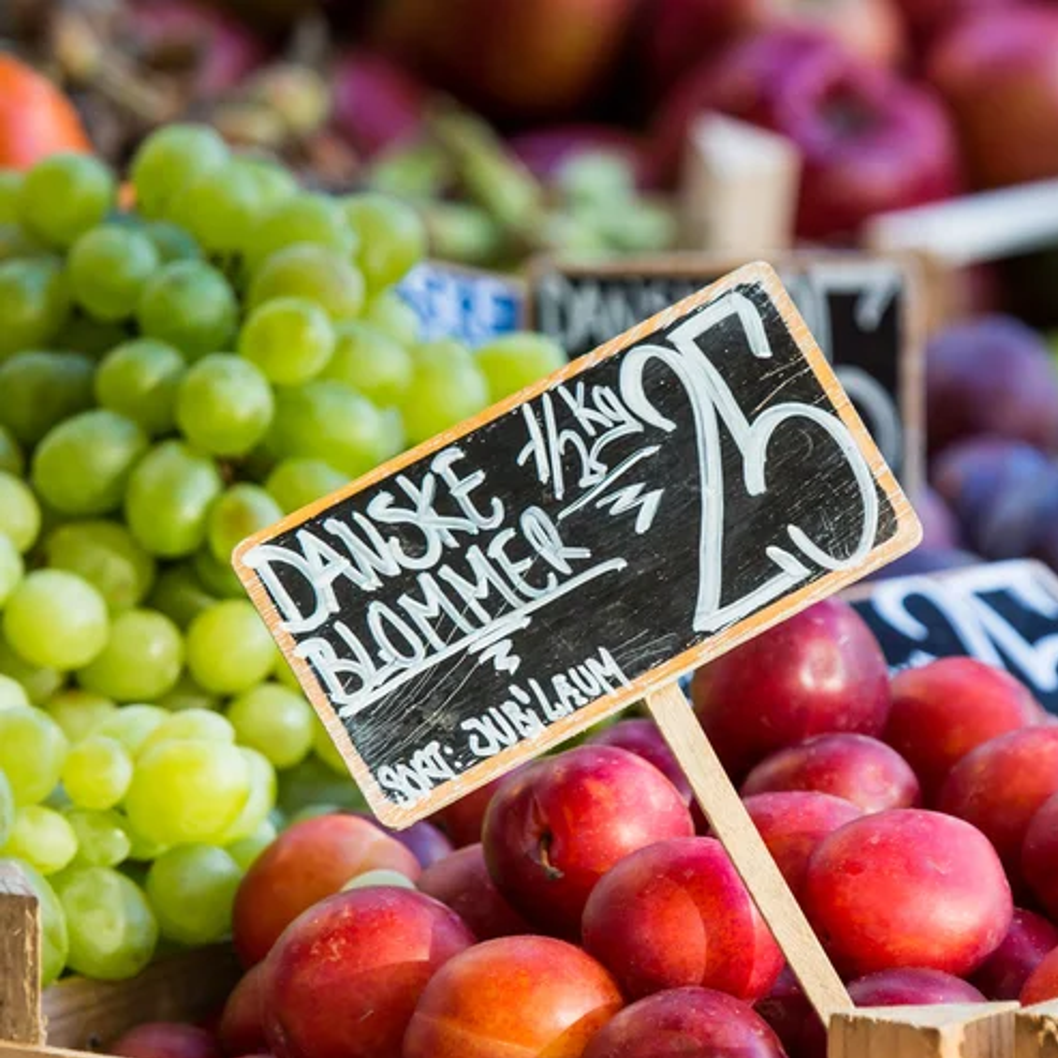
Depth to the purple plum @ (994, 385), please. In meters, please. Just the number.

0.867

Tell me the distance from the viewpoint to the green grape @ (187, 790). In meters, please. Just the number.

0.544

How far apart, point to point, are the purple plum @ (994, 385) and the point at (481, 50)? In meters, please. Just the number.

0.270

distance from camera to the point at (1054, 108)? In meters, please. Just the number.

1.040

